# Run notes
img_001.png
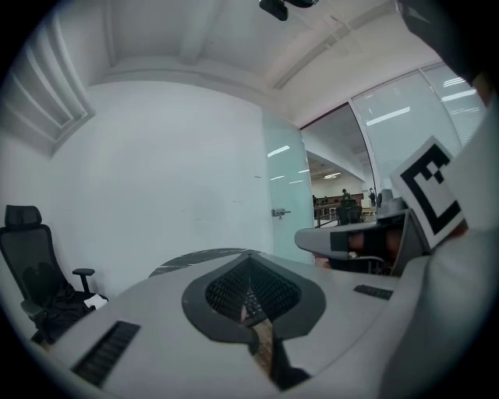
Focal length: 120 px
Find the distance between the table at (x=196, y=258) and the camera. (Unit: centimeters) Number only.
78.5
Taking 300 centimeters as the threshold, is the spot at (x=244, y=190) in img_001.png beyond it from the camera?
no
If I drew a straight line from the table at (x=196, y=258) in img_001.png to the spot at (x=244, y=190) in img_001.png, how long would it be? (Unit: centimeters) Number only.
75.5
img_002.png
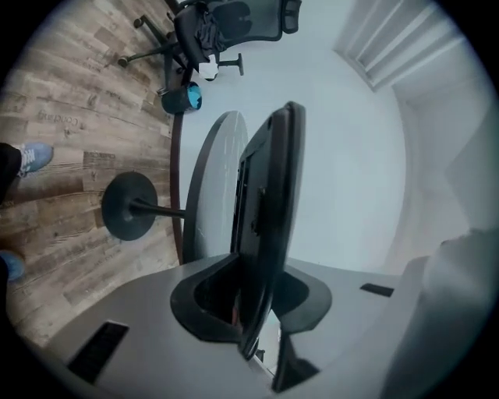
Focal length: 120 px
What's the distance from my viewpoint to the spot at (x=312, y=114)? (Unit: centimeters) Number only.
74.8
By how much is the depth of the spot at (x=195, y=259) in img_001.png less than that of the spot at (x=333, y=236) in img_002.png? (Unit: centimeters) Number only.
12.5
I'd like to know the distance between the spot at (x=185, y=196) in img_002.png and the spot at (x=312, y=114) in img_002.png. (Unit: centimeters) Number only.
124.9
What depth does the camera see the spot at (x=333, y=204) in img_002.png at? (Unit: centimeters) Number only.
85.0
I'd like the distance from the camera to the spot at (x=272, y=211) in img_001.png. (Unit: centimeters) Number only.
120.0
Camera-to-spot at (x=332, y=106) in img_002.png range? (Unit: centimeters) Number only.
71.2
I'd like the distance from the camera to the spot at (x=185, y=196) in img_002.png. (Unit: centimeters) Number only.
93.0
